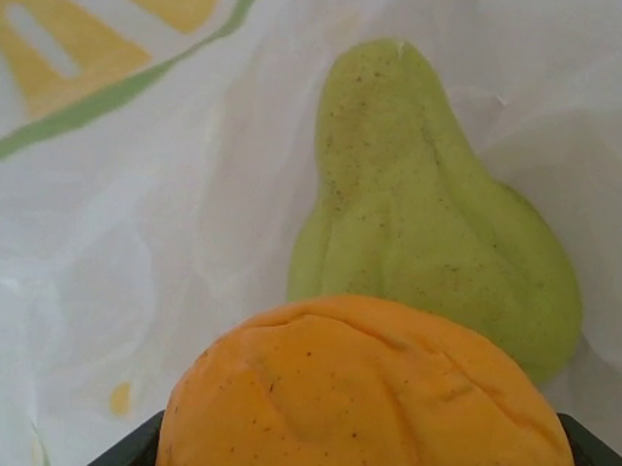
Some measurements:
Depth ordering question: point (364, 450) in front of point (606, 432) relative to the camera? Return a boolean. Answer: true
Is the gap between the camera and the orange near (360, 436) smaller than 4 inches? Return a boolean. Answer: true
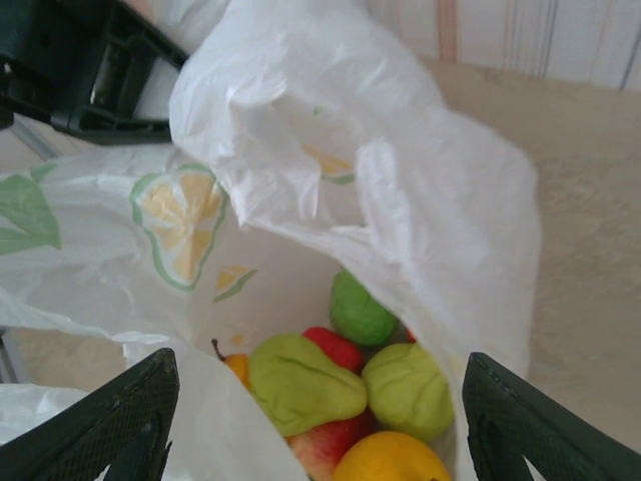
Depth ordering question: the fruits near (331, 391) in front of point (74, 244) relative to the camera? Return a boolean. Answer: false
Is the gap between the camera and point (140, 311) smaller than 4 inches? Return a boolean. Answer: false
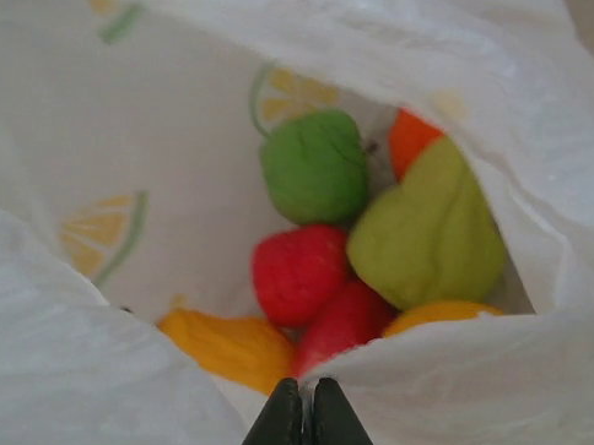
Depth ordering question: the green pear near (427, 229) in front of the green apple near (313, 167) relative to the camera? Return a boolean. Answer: true
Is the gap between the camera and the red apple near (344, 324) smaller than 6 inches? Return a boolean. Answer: false
